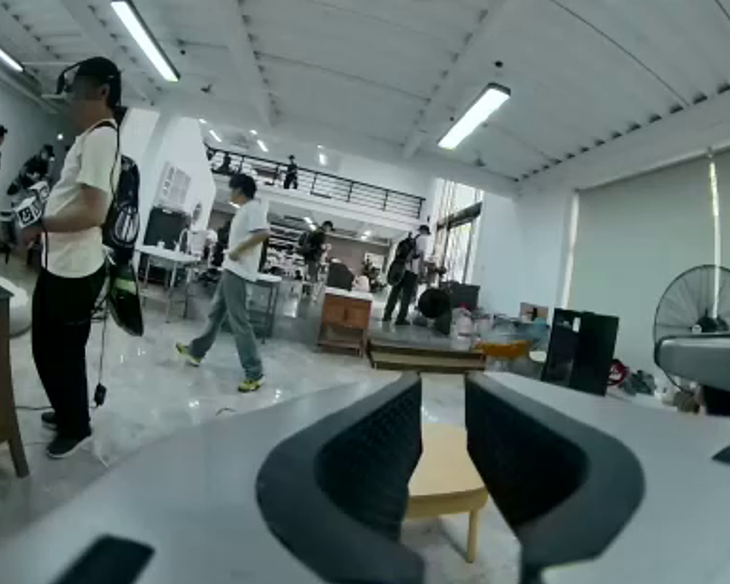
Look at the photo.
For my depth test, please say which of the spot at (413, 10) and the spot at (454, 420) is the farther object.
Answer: spot at (454, 420)
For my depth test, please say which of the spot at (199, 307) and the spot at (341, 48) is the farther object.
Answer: spot at (199, 307)
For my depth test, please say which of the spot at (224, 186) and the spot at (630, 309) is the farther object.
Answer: spot at (224, 186)
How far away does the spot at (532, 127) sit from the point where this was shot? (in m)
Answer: 2.33
